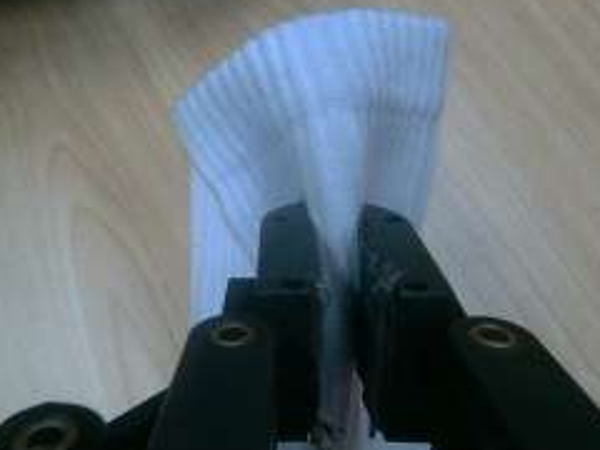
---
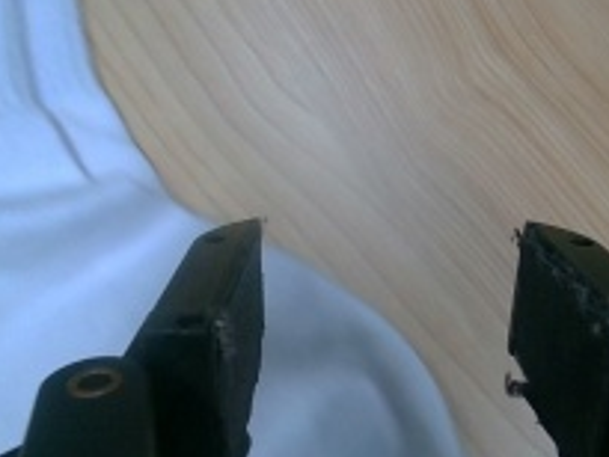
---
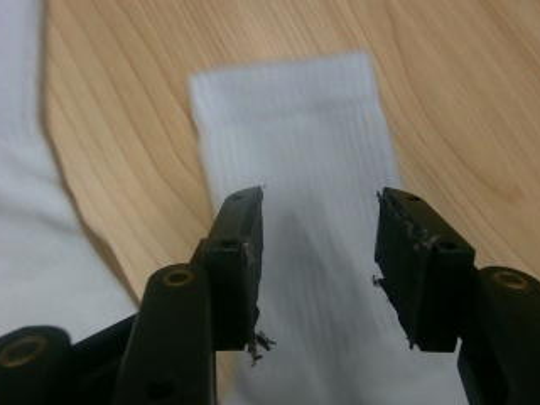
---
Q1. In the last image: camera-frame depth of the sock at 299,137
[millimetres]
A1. 140mm

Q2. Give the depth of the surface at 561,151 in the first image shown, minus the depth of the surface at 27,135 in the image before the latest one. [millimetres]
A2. 30mm

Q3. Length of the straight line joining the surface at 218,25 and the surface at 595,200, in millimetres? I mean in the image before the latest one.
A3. 124mm

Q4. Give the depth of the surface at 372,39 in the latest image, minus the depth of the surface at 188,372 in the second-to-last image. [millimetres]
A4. 79mm

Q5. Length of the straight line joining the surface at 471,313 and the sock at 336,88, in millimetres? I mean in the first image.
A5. 97mm

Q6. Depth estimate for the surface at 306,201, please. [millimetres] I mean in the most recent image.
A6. 135mm

